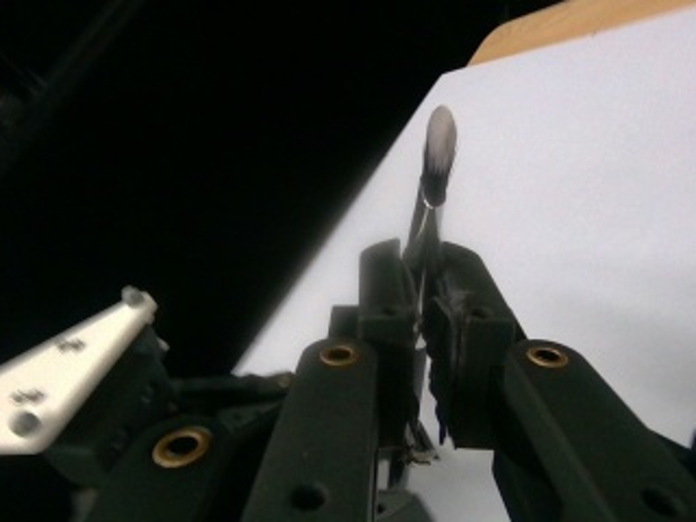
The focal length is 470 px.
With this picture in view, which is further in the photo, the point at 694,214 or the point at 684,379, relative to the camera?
the point at 694,214

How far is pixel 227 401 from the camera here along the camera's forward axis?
0.204 metres

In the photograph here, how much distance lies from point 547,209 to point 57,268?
22.89 inches

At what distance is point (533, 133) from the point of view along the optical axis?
0.368 metres

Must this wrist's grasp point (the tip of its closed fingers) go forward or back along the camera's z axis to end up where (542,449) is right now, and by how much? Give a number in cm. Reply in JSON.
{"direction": "back", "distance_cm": 5.5}

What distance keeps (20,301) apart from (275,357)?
0.347 meters

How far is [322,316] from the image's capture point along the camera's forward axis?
44.1cm

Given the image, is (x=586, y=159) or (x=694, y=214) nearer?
(x=694, y=214)

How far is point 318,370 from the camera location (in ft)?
0.222

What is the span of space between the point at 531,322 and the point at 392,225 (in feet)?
0.655

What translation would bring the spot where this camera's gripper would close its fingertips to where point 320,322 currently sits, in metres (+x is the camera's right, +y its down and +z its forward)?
(-0.038, 0.051, 0.326)

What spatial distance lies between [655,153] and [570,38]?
230 millimetres

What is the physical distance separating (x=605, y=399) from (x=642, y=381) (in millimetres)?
183

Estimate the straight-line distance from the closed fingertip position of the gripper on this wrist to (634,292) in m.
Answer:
0.180

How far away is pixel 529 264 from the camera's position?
0.295 meters

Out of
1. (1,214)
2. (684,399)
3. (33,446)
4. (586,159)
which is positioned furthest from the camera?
(1,214)

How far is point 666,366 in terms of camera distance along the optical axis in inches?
7.99

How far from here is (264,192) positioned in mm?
794

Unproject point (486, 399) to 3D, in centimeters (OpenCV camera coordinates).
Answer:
(2.3, 2.3, 7.6)

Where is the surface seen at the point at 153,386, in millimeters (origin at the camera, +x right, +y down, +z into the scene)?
(-77, 50, 191)

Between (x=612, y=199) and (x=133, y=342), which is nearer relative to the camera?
(x=133, y=342)

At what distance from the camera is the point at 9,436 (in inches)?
5.75

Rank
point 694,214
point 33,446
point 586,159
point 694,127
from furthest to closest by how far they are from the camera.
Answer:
point 586,159 → point 694,127 → point 694,214 → point 33,446

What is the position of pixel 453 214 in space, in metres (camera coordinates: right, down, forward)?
(0.087, -0.038, 0.385)

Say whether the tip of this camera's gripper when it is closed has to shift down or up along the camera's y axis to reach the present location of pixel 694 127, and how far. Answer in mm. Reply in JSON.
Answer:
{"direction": "up", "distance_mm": 84}

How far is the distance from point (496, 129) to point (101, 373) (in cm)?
36.1

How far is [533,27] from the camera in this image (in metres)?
0.507
